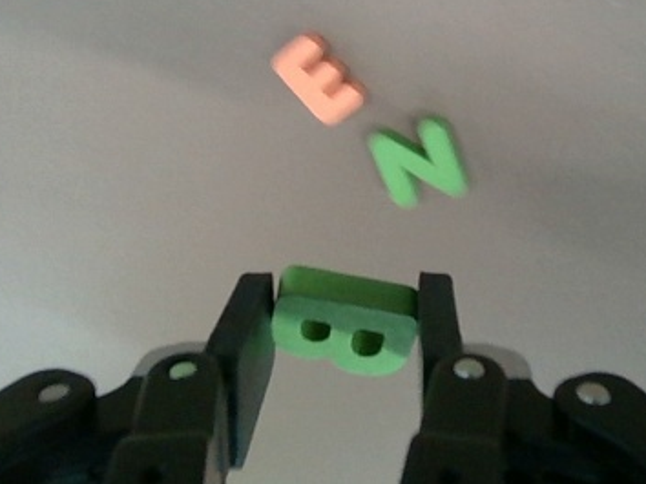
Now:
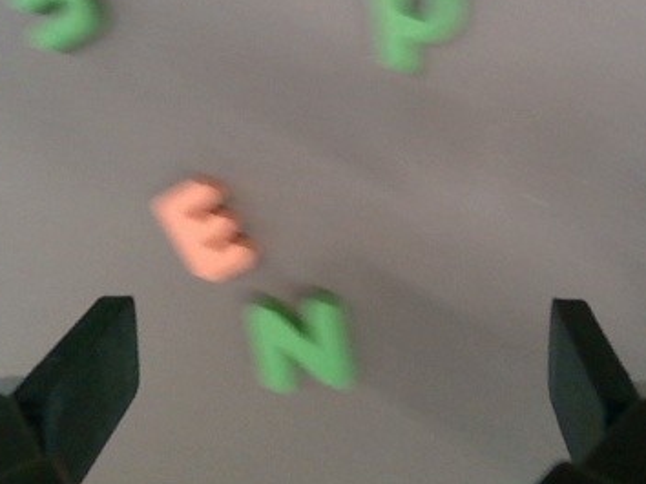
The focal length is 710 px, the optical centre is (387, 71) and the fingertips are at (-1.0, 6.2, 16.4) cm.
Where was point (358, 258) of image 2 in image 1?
[455, 80]
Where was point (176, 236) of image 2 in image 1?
[295, 90]
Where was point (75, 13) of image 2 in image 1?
out of view
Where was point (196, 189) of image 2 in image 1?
[303, 45]
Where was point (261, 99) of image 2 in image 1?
out of view
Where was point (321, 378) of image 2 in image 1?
[442, 189]
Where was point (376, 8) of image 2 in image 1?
out of view
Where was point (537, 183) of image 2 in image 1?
out of view
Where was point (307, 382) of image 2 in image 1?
[430, 195]
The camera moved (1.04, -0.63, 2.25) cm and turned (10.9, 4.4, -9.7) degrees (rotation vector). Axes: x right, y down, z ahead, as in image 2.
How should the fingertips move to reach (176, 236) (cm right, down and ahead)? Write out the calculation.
Same point in image 1: (295, 90)
Lens distortion: small
Corrected for the turn = (295, 90) rotated by (-10.9, -4.4, 9.7) degrees = (223, 207)
Parallax in x = 223 − 176 = 47 px
Pixels from centre = 223 − 387 = -164 px
Depth = (focal length × move right − pixels from centre × move ahead) ÷ parallax = (710 × 1.04 − (-164) × 2.25) ÷ 47 = (738.4 − (-369)) ÷ 47 = 1107.4 ÷ 47 = 23.6 cm
Right of the camera = (x − centre x) × depth ÷ focal length = (176 − 387) × 23.6 ÷ 710 = -7.0 cm
Down from the camera = (y − centre y) × depth ÷ focal length = (236 − 71) × 23.6 ÷ 710 = 5.5 cm
From the fingertips = (right, down, depth) − fingertips = (-7.0, 5.5, 23.6) − (-1.0, 6.2, 16.4) = (-6.0, -0.7, 7.2) cm
If I closed now, would that point be between the fingertips? no
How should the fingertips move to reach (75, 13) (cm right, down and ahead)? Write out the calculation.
Same point in image 1: out of view, so can't triangulate
Estimated depth ≈ 23.1 cm
Right of the camera = (x − centre x) × depth ÷ focal length = (75 − 387) × 23.1 ÷ 710 = -10.2 cm
Down from the camera = (y − centre y) × depth ÷ focal length = (13 − 71) × 23.1 ÷ 710 = -1.9 cm
From the fingertips = (right, down, depth) − fingertips = (-10.2, -1.9, 23.1) − (-1.0, 6.2, 16.4) = (-9.2, -8.1, 6.7) cm
If I closed now, would that point be between the fingertips? no
